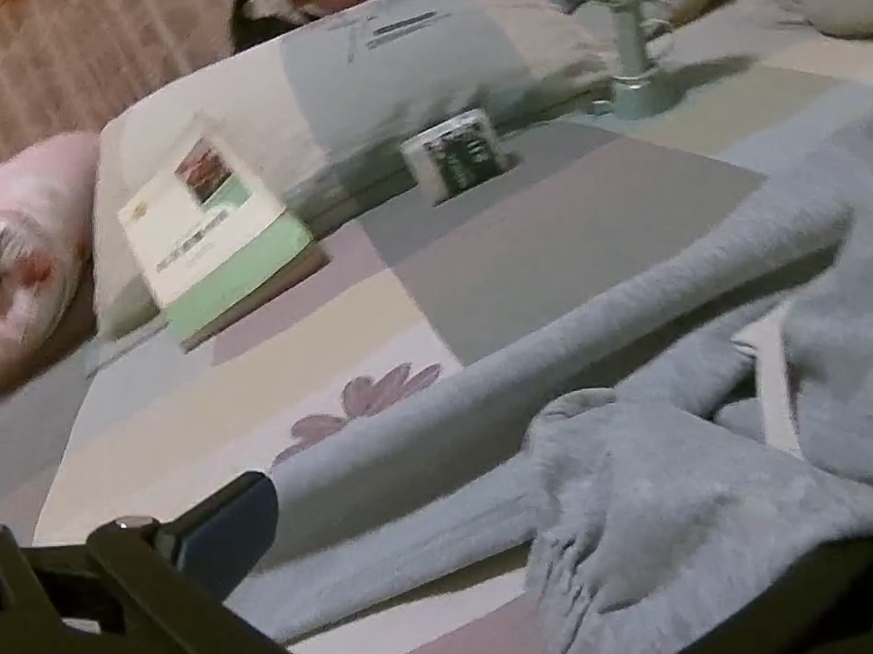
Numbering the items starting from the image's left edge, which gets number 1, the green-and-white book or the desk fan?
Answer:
the green-and-white book
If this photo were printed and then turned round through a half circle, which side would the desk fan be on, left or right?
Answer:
left
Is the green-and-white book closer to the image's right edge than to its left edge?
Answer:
no
